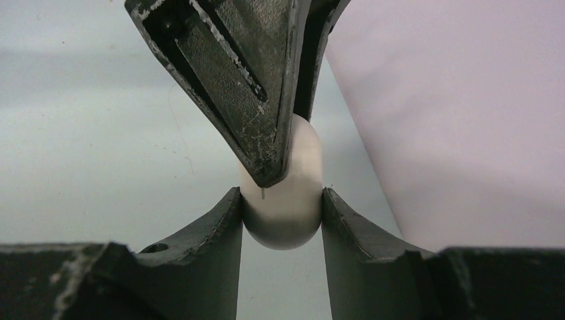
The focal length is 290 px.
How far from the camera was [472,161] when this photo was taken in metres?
0.482

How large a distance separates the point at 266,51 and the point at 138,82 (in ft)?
1.311

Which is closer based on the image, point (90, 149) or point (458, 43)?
point (90, 149)

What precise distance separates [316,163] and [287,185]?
0.017 metres

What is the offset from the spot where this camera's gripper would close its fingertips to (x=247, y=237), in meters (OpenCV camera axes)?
(-0.056, 0.097, 0.281)

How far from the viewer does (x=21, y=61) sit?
366 mm

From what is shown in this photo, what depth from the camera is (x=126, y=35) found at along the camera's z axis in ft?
1.496

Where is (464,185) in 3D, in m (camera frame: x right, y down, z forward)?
(0.313, 0.043, 0.497)

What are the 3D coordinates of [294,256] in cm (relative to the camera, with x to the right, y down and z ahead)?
(1.5, 15.1, 45.7)

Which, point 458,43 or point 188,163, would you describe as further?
point 458,43

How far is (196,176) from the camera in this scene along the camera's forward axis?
0.426 metres

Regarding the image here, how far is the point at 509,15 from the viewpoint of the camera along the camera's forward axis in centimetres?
41.8

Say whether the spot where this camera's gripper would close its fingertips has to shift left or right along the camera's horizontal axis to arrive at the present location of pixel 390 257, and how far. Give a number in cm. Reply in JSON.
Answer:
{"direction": "right", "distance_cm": 2.5}

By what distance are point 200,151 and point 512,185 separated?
48.9 cm

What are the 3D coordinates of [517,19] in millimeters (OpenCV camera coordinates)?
(336, -206, 411)

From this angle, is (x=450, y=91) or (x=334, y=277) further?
(x=450, y=91)

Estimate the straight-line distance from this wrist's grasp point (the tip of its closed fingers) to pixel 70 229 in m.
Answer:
0.309

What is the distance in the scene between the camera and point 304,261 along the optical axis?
0.462 metres

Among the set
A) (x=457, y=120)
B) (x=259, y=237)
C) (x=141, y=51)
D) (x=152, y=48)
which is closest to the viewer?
(x=152, y=48)

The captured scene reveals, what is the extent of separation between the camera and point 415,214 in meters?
0.578

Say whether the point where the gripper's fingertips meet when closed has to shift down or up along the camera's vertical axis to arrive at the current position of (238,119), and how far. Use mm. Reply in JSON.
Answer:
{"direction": "up", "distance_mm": 34}

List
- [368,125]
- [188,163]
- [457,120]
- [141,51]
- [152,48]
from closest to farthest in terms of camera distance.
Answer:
[152,48], [188,163], [141,51], [457,120], [368,125]

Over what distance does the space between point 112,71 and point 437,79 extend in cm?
53.8

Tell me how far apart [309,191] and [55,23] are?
487 millimetres

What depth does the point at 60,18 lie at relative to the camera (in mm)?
413

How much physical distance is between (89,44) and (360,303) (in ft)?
1.671

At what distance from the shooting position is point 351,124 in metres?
0.657
